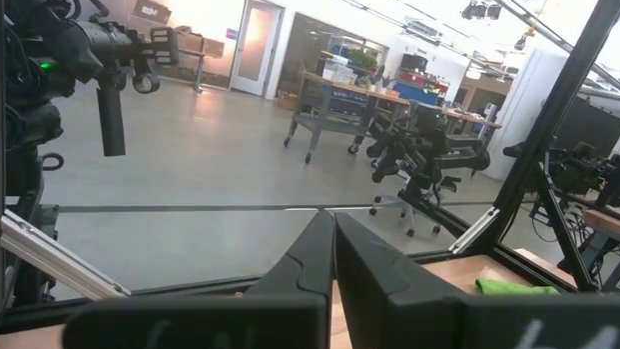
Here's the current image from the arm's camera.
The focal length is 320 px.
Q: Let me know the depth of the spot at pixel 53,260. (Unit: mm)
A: 316
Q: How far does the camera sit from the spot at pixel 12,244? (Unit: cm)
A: 28.4
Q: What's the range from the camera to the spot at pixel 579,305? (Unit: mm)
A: 34
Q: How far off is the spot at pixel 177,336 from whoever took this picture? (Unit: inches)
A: 1.3
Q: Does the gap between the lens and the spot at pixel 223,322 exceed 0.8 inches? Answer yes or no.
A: yes
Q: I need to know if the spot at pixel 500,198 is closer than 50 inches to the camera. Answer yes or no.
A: yes
